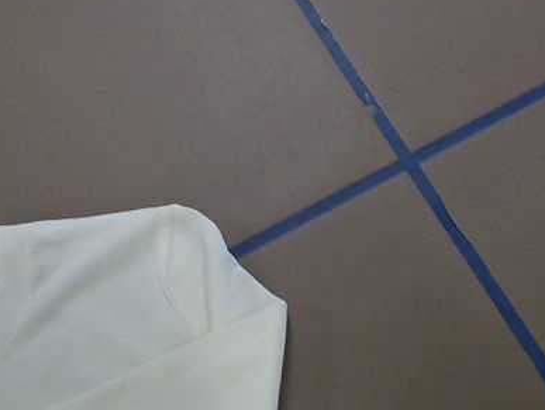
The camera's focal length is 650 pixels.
[request] Using depth, how far is point <149, 231> from point <420, 104>? Use a full sentence.
[reply] The actual distance between point <149, 231> and point <420, 104> is close to 0.219 metres.
[request] Estimate depth: point <495, 393>. Use a full sentence.
[reply] From the viewpoint of this photo, point <495, 393> is 0.411 metres away.
[request] What's the depth to point <356, 254>? Use a full sentence.
[reply] From where the picture was taken, point <356, 254> is about 0.450 metres away.
[request] Distance of point <435, 240> from the lens? Use a full sentence.
[reply] The range from the camera to point <435, 240> is 0.449 metres.
[request] Distance of point <396, 288> relative to point <495, 393>? Use a full sentence.
[reply] Taking depth into account, point <495, 393> and point <396, 288> are 0.089 metres apart.
[request] Find which of point <149, 231> and point <195, 23> lies farther from the camera. Use a full sentence.
[reply] Of the pair point <149, 231> and point <195, 23>, the one farther out is point <195, 23>.
[request] Tell me if point <420, 104> is beyond 0.8 metres from the camera.
[reply] No
[request] How distant is point <435, 240> from point <195, 23>? Use a full sentence.
[reply] As the crow flies, point <195, 23> to point <435, 240> is 0.258 metres.
